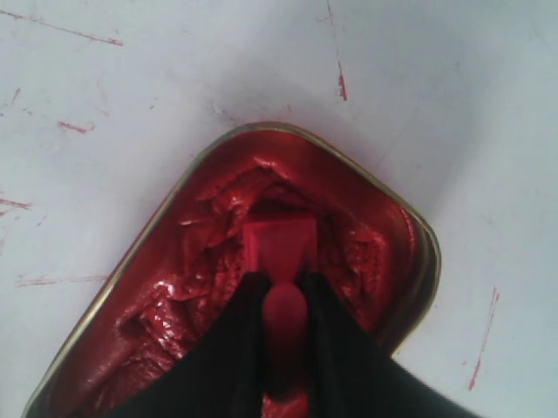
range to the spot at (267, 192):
5.0 inches
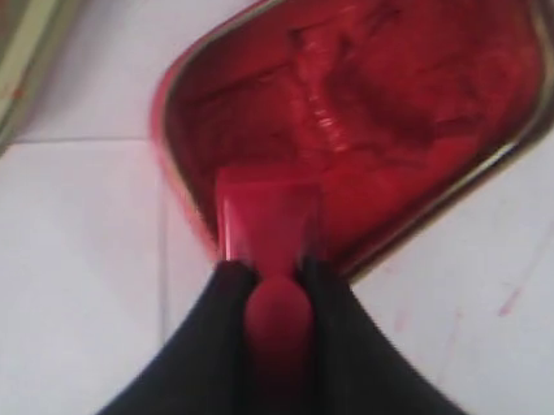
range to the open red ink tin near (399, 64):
8.1 inches
